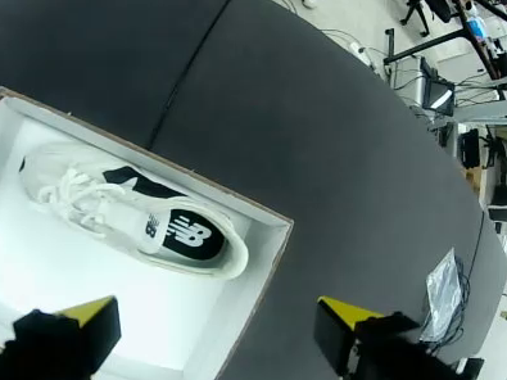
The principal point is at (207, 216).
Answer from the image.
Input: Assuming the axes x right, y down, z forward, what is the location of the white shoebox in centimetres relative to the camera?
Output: (-28.3, 7.7, 30.9)
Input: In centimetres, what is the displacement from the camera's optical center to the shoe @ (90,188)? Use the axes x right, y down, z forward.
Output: (-12.8, -2.0, 25.9)
